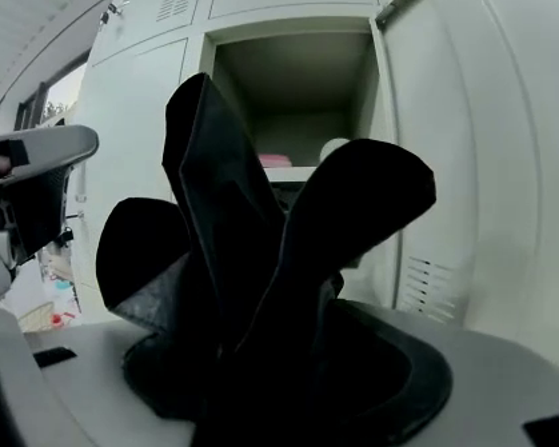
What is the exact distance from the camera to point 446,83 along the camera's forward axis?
4.97 inches

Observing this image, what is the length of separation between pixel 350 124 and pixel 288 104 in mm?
195

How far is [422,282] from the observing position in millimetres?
187

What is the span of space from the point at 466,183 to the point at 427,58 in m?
0.139

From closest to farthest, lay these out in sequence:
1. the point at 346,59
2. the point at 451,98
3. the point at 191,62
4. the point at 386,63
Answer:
1. the point at 451,98
2. the point at 386,63
3. the point at 191,62
4. the point at 346,59

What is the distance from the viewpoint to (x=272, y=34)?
0.224 m

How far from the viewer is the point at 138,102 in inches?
9.71

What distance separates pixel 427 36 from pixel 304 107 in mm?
469

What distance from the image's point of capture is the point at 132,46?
0.787 ft

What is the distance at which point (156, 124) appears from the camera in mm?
245

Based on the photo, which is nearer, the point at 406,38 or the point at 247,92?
the point at 406,38

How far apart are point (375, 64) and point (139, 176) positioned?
0.414 metres

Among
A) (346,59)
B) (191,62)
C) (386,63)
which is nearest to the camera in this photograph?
(386,63)

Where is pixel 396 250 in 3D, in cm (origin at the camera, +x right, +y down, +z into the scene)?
(13.5, 3.3, 21.3)

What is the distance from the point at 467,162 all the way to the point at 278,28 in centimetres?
29.8

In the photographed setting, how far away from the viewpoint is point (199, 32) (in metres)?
0.220

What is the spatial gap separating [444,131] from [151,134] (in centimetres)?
36.1

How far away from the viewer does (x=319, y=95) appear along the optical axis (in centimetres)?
47.9

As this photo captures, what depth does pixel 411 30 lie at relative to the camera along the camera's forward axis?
0.465 feet

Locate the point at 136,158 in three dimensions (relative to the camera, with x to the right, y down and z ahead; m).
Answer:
(-0.214, -0.092, 0.255)

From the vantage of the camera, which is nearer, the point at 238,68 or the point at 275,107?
the point at 238,68

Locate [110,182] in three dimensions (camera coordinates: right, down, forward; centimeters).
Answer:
(-27.5, -6.0, 26.8)

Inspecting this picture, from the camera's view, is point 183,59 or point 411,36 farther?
point 183,59
